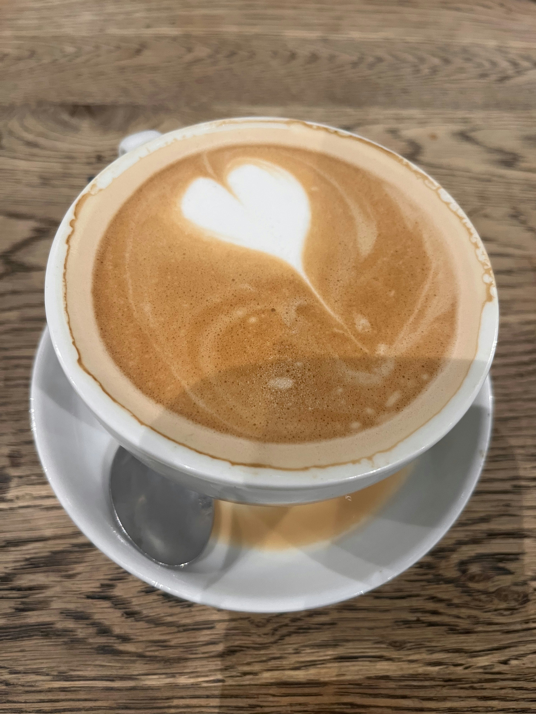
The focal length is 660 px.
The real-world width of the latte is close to 9.4 cm.
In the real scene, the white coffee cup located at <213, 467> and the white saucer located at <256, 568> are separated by 4.9 cm, point to point.
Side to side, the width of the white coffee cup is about 9.8 cm.
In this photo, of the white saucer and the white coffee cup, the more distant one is the white saucer.
